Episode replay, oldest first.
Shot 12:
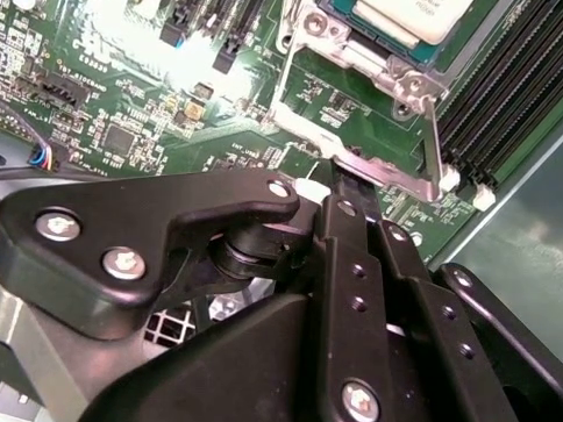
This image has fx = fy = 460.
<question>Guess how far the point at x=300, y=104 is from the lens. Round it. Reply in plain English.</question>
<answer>Somewhere near 8 inches.</answer>
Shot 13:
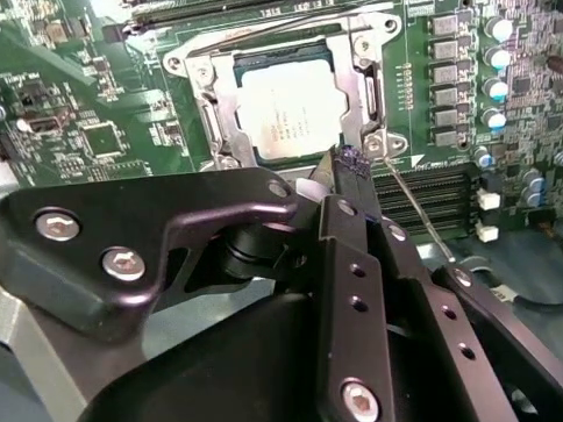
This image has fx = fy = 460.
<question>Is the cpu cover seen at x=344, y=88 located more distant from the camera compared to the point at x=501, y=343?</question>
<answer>Yes</answer>
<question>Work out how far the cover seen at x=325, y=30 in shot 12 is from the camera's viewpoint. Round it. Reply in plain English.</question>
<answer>Around 7 inches.</answer>
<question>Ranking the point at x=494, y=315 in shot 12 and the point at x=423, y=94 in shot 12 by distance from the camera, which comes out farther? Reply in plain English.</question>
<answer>The point at x=423, y=94 in shot 12 is the more distant one.</answer>
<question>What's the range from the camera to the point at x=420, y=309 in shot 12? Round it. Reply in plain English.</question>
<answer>4 inches.</answer>
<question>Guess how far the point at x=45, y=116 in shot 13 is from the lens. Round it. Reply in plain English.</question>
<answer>9 inches, roughly.</answer>
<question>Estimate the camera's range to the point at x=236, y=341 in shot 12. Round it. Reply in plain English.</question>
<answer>About 3 inches from the camera.</answer>
